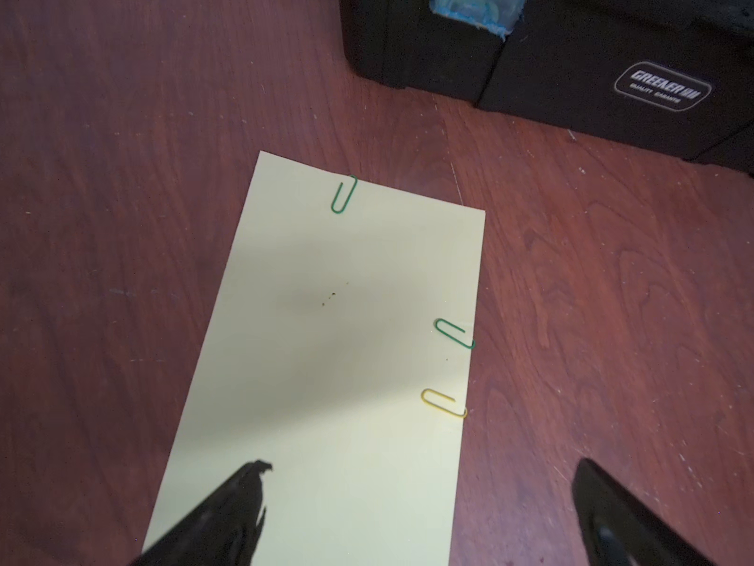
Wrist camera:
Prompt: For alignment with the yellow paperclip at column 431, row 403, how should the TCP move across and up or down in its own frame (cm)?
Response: 1 cm right, then 5 cm down

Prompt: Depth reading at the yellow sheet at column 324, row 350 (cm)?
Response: 18 cm

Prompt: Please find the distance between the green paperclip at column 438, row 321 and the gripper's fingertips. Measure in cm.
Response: 11 cm

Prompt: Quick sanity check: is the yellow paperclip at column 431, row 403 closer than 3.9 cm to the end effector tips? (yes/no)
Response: no

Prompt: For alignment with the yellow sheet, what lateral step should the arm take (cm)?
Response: 5 cm left

